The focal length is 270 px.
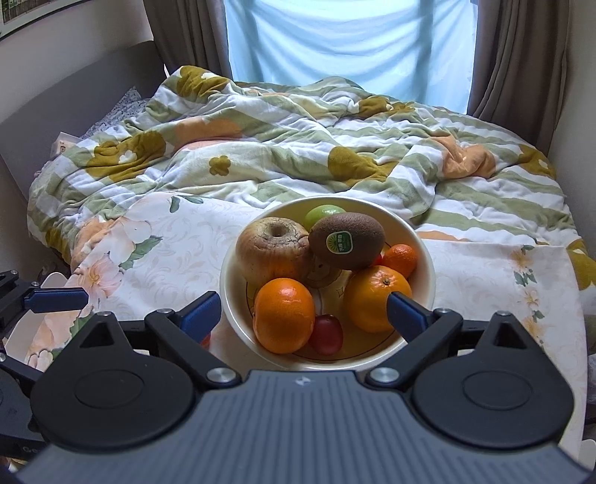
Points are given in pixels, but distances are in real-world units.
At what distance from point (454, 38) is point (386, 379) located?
144.9 cm

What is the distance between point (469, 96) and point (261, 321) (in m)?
1.458

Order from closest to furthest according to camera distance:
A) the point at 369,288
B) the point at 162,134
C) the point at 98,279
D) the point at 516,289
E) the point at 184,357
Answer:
1. the point at 184,357
2. the point at 369,288
3. the point at 516,289
4. the point at 98,279
5. the point at 162,134

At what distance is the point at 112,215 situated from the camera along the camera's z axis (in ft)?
2.215

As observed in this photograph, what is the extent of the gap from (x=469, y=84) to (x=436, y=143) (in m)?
0.750

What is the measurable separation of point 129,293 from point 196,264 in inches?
3.61

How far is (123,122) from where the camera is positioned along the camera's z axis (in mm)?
901

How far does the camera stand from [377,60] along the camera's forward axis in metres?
1.147

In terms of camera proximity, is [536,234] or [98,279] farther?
[536,234]

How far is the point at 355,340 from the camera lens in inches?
8.43

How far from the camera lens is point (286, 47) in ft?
4.059

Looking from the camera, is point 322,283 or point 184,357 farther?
point 322,283

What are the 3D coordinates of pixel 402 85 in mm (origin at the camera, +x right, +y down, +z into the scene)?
(500, -714, 1187)

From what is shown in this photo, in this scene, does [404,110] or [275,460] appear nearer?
[275,460]

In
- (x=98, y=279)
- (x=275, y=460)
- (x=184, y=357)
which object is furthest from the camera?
(x=98, y=279)

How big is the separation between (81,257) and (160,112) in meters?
0.647

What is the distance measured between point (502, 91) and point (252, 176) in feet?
3.661

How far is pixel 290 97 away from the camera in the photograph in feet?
3.096

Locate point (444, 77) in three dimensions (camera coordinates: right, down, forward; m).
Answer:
(0.699, -0.744, 1.083)

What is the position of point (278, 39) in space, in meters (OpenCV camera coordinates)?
(-0.123, -1.000, 1.218)

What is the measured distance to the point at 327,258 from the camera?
0.718 ft

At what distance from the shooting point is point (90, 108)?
3.022 ft

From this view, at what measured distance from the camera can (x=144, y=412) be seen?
0.039 metres
